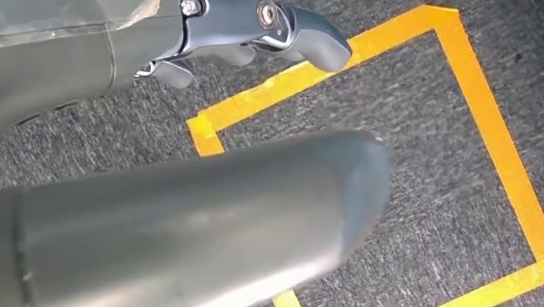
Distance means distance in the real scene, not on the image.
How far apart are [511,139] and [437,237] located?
0.193 meters

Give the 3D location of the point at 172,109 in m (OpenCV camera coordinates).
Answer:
(-0.156, -0.068, 0.630)

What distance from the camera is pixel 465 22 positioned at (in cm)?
63.8

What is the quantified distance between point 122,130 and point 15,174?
7.54 inches

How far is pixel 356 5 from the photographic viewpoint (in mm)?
618

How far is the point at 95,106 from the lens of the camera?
2.060 ft

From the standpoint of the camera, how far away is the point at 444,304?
68.1 cm

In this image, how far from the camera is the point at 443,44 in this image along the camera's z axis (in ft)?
2.092

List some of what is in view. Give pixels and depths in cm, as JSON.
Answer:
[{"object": "grey floor", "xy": [433, 157], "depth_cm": 65.3}]

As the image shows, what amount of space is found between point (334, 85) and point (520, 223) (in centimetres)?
38.0

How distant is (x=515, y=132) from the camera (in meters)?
0.665

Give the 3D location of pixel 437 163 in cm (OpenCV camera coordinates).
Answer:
(25.7, 1.6, 65.5)

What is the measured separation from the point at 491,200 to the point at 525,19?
28.5 cm

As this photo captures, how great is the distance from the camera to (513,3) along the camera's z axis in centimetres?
64.3

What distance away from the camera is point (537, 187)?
2.227ft
